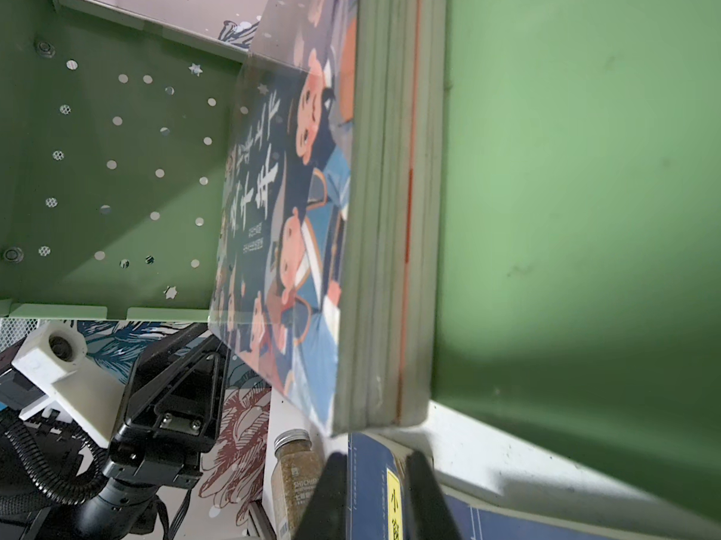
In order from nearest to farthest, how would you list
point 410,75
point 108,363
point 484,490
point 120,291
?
point 410,75 < point 484,490 < point 120,291 < point 108,363

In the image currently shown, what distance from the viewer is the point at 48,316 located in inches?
10.18

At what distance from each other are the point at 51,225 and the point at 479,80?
11.47 inches

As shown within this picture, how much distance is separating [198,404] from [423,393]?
0.819ft

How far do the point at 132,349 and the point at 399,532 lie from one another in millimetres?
543

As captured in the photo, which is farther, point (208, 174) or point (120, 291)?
point (208, 174)

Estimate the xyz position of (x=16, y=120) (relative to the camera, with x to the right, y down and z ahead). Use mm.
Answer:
(-220, -91, 260)

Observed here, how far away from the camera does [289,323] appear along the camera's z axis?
12.2cm

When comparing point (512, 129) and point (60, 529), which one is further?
point (60, 529)

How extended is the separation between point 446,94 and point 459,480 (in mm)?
247

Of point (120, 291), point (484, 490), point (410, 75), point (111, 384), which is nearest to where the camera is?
point (410, 75)

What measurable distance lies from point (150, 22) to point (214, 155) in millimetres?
96

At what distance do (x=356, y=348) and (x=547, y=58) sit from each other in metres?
0.066

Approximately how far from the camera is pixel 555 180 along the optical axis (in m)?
0.065

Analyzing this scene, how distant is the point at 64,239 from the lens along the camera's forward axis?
10.72 inches

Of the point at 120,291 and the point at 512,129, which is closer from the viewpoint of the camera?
the point at 512,129

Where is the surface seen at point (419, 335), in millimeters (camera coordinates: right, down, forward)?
(15, 15, 101)

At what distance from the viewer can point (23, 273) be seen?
0.263 meters

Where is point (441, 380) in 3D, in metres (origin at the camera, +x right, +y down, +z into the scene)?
(0.021, 0.026, 0.103)

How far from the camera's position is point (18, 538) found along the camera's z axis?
31.3 cm

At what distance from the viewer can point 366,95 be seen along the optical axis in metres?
0.092

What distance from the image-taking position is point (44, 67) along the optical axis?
26.6 centimetres

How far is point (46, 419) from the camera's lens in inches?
12.43
